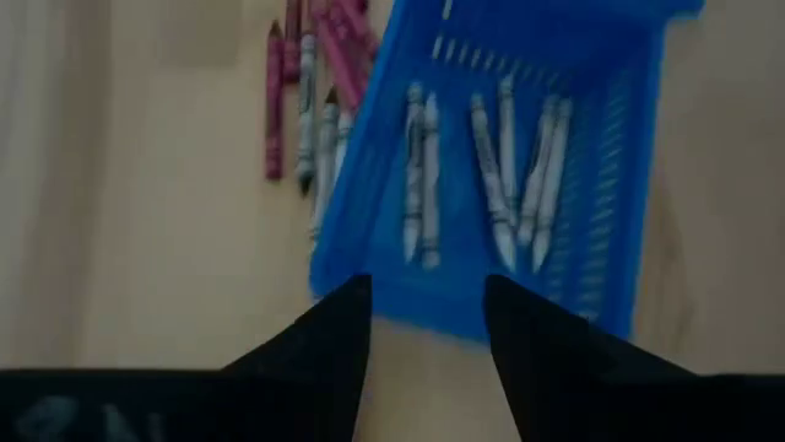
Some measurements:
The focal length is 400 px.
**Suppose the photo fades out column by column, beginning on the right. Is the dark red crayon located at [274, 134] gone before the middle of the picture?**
no

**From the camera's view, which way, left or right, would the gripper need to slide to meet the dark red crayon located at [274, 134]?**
left

